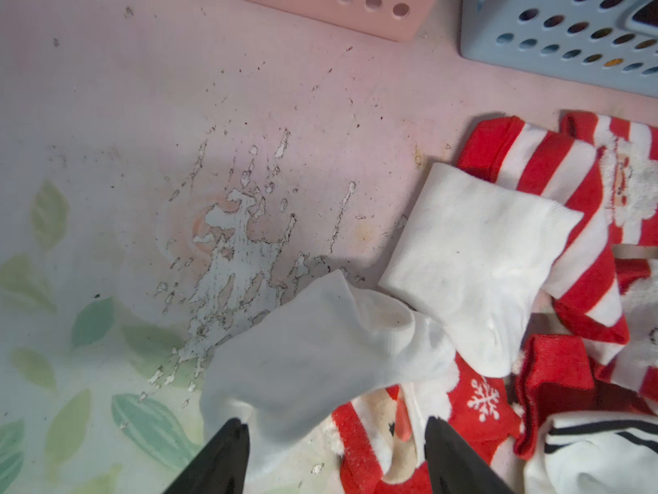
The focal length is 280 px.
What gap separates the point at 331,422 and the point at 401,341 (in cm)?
6.1

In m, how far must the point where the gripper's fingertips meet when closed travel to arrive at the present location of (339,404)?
0.023

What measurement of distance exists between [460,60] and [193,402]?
244mm

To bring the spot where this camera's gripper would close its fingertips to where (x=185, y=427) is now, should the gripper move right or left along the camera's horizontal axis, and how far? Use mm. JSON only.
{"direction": "left", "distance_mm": 80}

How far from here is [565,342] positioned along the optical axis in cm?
16.1

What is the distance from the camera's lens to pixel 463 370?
14.1cm

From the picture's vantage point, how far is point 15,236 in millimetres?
140

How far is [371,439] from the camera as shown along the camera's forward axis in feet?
0.454

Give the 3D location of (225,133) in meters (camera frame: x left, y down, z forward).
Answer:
(0.056, -0.057, 0.155)

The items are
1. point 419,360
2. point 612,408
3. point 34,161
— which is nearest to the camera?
point 419,360

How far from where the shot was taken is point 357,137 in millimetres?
165

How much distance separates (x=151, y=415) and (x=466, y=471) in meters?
0.153

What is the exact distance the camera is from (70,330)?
0.463 ft

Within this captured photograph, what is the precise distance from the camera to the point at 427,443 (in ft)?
0.295

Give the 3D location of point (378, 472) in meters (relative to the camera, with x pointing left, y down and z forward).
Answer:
(-0.026, 0.109, 0.135)

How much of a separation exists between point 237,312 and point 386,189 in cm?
10.8

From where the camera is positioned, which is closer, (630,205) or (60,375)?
(60,375)

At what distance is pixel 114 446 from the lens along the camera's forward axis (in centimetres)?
14.0

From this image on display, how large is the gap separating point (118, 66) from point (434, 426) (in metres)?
0.209

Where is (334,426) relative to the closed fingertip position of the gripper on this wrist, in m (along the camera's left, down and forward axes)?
(0.000, 0.033, 0.050)

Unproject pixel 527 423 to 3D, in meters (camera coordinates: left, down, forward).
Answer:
(-0.124, 0.103, 0.162)

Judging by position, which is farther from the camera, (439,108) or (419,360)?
(439,108)

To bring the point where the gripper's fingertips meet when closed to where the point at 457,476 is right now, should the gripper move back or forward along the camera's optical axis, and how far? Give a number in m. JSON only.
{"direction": "back", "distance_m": 0.024}

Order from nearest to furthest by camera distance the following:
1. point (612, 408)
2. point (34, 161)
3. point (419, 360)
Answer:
point (419, 360) → point (34, 161) → point (612, 408)

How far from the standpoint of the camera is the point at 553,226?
0.140 m

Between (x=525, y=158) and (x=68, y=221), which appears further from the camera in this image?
(x=525, y=158)

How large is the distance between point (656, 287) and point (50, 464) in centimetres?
35.0
